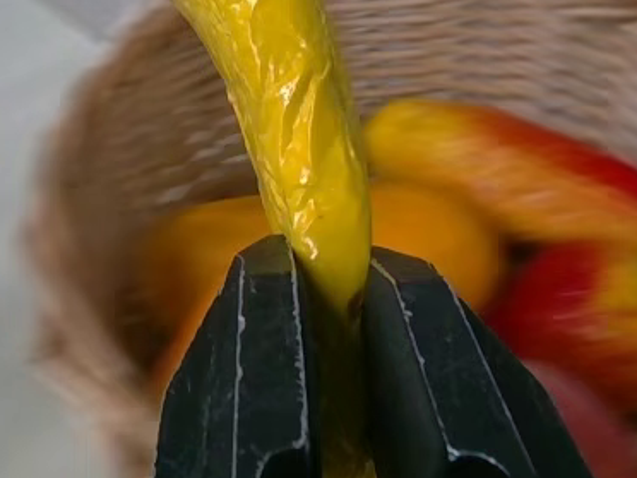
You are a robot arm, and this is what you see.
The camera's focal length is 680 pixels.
**Question:** Which is at a greater distance from the camera, pixel x=548, y=259 or pixel x=478, y=425? Answer in a sentence.
**Answer:** Pixel x=548, y=259 is farther.

**Question:** Between pixel x=548, y=259 and pixel x=309, y=201, what's the distance (m)? Tell me briefly.
**Answer:** Just about 0.138 m.

**Question:** Could you tell me how far apart pixel x=59, y=131 and pixel x=524, y=398 really are (m)? Tell me briefly.
**Answer:** Approximately 0.147 m.

**Question:** Depth difference? pixel x=180, y=112 vs. pixel x=524, y=398. I need it in m. Answer in a sentence.
**Answer:** Depth difference is 0.152 m.

**Question:** Camera distance of pixel x=59, y=131 (m)? Answer in a sentence.
**Answer:** Its depth is about 0.176 m.

**Question:** Let me check the distance from pixel x=180, y=112 to pixel x=478, y=425. I need it in m. Tell me briefly.
**Answer:** approx 0.178 m

**Question:** Can you tell how far pixel x=538, y=185 is from the camera (m)? Tell me briefly.
**Answer:** About 0.222 m.

